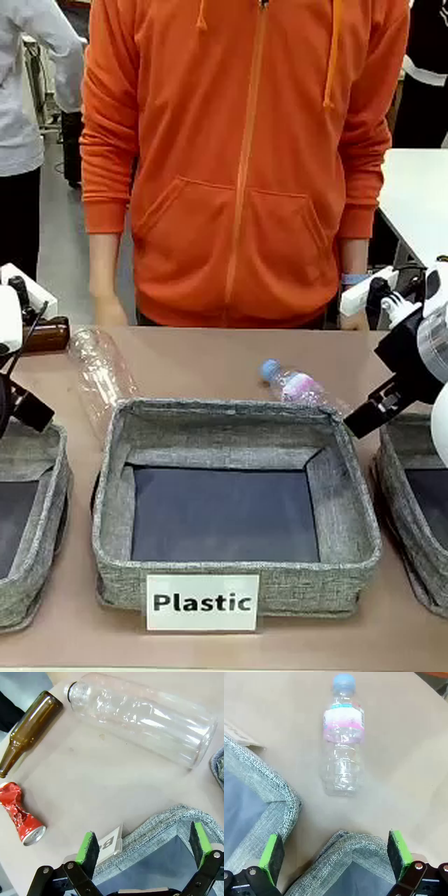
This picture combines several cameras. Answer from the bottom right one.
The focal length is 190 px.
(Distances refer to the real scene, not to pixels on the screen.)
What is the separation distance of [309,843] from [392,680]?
308 millimetres

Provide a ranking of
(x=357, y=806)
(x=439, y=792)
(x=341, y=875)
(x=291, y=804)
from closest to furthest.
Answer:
(x=291, y=804) → (x=341, y=875) → (x=357, y=806) → (x=439, y=792)

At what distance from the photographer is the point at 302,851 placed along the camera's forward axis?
247mm

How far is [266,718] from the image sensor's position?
10.34 inches

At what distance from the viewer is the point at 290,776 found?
25.8cm

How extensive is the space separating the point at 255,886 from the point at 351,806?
0.198 m

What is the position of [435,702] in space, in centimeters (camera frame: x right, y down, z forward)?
(19.4, -15.8, 32.2)

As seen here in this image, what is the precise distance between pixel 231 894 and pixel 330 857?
107mm

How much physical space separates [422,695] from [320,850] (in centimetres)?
32.4

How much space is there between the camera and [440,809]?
0.957 feet

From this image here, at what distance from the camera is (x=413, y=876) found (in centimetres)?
8.6

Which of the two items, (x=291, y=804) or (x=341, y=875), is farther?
(x=341, y=875)

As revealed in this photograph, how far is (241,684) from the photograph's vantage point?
0.262m

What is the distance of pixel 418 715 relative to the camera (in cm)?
30.9

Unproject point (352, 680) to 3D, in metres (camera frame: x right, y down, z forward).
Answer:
(0.024, -0.150, 0.255)

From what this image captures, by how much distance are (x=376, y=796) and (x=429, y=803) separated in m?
0.095

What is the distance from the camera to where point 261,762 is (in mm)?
160

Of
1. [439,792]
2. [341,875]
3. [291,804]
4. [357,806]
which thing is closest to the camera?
[291,804]

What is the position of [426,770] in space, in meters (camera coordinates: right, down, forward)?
(0.148, -0.023, 0.296)

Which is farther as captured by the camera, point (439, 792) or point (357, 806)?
point (439, 792)

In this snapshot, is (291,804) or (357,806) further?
(357,806)

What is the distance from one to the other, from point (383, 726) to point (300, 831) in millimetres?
201

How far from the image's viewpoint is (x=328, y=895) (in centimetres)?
23.6
